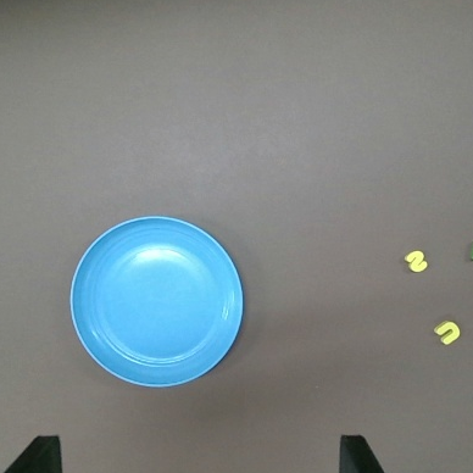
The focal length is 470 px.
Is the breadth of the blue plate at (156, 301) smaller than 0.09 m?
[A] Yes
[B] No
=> B
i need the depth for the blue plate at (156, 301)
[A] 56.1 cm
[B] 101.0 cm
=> A
